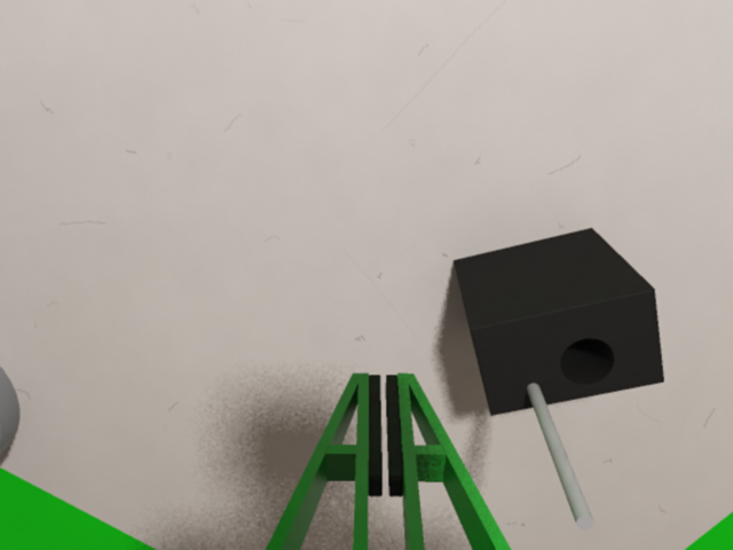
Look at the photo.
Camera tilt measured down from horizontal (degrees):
68
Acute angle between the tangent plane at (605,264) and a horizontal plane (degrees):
90
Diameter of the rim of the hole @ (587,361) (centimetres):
1.9
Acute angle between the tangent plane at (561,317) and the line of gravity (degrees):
90
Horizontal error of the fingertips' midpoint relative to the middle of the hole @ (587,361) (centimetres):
9.0
